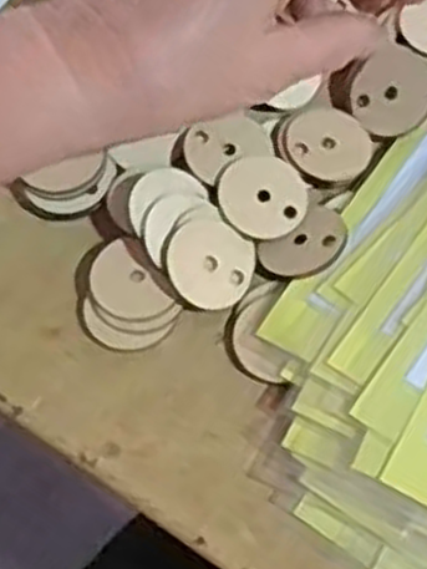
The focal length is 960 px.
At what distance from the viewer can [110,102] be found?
1.010 ft

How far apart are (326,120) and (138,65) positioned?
0.109 metres

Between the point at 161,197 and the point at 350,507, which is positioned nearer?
the point at 350,507

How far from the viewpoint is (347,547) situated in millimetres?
323

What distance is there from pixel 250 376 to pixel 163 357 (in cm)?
3.4

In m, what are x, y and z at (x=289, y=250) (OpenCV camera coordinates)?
(0.029, -0.013, 0.366)

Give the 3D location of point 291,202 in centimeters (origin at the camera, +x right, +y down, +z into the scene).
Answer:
(3.1, -3.2, 37.3)

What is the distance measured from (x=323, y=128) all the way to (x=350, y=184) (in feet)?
0.084

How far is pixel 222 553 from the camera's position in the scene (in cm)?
32.8

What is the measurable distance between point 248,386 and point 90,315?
0.212 feet

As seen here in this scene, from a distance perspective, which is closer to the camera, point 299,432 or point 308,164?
point 299,432

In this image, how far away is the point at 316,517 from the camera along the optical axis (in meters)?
0.329

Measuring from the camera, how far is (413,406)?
0.327 m

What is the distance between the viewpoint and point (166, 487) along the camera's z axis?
0.339 m

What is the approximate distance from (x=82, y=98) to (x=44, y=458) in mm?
830

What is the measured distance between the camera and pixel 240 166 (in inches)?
14.64

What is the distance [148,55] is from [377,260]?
11.6 cm

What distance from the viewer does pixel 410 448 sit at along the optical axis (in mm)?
321

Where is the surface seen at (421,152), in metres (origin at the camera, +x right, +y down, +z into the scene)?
(0.083, -0.053, 0.380)

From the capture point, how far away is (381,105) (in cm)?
38.8

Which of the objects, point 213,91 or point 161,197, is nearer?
point 213,91
